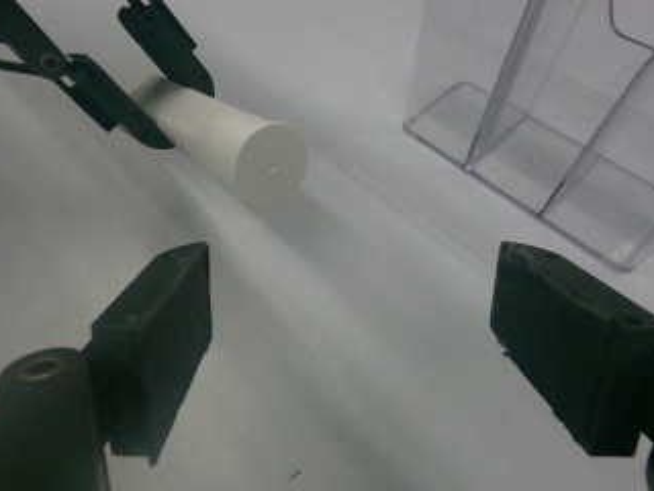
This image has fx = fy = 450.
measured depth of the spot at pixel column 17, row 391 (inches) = 2.2
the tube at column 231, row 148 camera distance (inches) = 5.1
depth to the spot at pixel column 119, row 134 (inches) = 9.2
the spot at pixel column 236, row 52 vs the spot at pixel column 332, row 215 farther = spot at pixel column 236, row 52
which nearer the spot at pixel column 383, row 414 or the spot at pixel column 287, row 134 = spot at pixel column 287, row 134
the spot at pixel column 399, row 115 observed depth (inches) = 9.6
